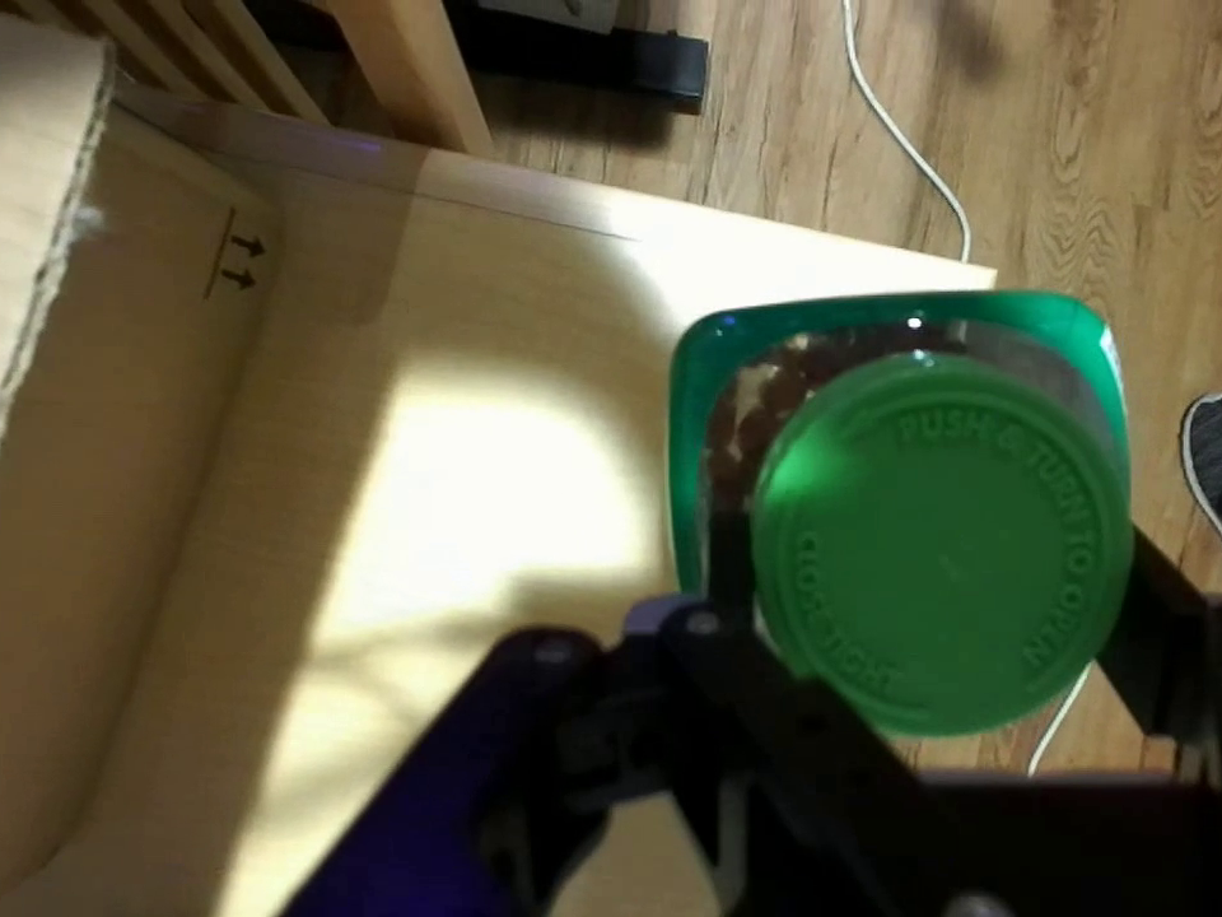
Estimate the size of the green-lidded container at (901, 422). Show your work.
Real span ≈ 7.9 cm
Edge pixels: (670, 524), (1127, 507)
Span in pixels = √((1127 − 670)² + (524 − 507)²) = 457 px
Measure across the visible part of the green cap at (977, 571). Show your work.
Real span ≈ 5.8 cm
Edge pixels: (778, 437), (1097, 651)
Span in pixels = √((1097 − 778)² + (651 − 437)²) = 384 px
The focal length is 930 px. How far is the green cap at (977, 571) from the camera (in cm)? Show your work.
Depth = focal length × real span ÷ span in pixels = 930 × 5.8 ÷ 384 = 14.0 cm
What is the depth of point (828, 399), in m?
0.139
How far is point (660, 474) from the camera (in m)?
0.432
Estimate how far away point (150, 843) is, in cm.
41.3
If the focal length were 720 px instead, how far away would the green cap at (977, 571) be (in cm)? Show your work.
Depth = focal length × real span ÷ span in pixels = 720 × 5.8 ÷ 384 = 10.9 cm
